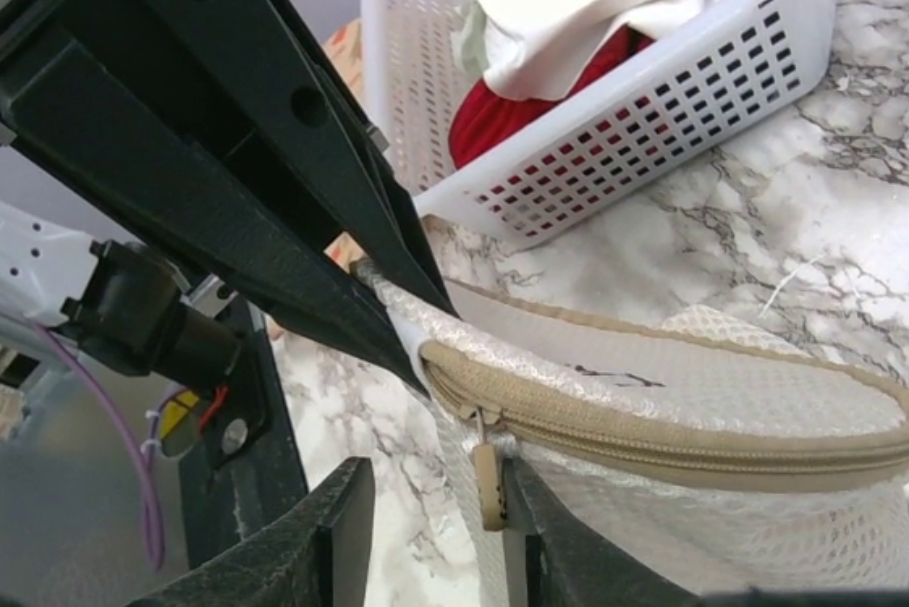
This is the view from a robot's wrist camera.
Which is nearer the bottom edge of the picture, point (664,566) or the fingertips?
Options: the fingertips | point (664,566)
point (664,566)
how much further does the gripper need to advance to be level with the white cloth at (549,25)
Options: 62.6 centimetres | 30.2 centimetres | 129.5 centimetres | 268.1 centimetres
30.2 centimetres
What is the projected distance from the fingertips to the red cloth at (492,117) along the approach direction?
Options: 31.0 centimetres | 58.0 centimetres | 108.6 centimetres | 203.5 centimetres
31.0 centimetres
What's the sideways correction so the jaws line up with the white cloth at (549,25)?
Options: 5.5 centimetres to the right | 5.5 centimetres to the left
5.5 centimetres to the right
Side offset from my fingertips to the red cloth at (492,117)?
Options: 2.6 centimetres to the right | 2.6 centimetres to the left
2.6 centimetres to the right
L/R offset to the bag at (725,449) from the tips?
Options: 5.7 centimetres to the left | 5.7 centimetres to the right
5.7 centimetres to the right
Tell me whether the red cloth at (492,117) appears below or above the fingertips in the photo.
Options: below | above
above
